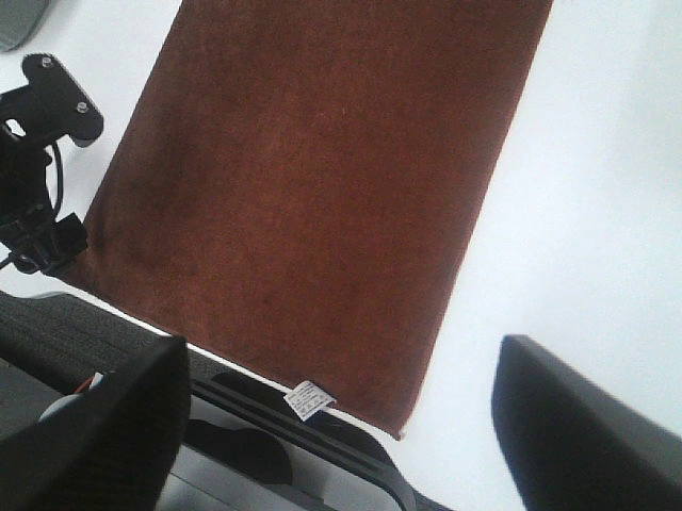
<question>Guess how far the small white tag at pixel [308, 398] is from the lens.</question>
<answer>Roughly 421 millimetres.</answer>
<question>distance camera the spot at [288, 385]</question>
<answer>Roughly 442 millimetres.</answer>
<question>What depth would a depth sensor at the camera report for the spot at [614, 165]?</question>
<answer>Roughly 411 millimetres.</answer>
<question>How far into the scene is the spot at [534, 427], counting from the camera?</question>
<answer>Roughly 101 millimetres.</answer>
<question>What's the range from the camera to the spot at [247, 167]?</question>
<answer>Roughly 483 millimetres.</answer>
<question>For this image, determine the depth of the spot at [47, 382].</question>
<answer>Roughly 1384 millimetres.</answer>
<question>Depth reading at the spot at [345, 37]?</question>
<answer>Roughly 481 millimetres.</answer>
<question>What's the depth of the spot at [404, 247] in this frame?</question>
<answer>Roughly 437 millimetres.</answer>
